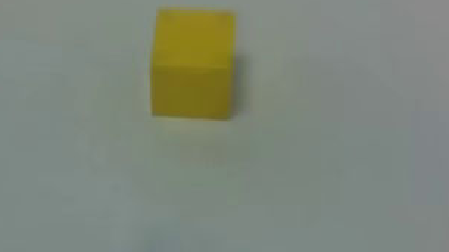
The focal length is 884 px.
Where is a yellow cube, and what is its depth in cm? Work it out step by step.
Pixel: (193, 64)
Edges: (190, 117), (194, 11)
Span in pixels = √((194 - 190)² + (117 - 11)²) = 106 px
True span ≈ 5.3 cm
Depth = focal length × true span / span in pixels = 884 × 5.3 / 106 = 44.2 cm
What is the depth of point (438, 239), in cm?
40.7
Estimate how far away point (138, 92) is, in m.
0.468
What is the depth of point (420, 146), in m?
0.441
